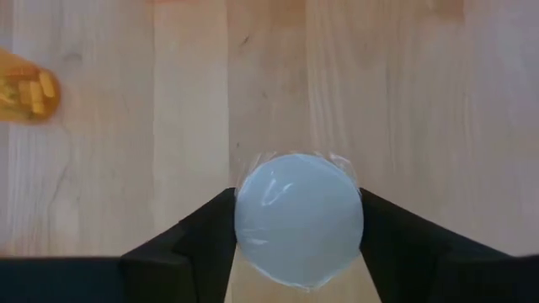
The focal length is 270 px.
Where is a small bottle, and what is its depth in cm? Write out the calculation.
Location: (29, 82)
Edges: (30, 62), (30, 123)
Size in the image = 123 - 62 = 61 px
Actual size ≈ 3.6 cm
Distance = focal length * actual size / size in the image = 270 * 3.6 / 61 = 15.9 cm
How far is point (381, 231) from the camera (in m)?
0.08
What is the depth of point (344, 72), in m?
0.16
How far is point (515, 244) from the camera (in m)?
0.15
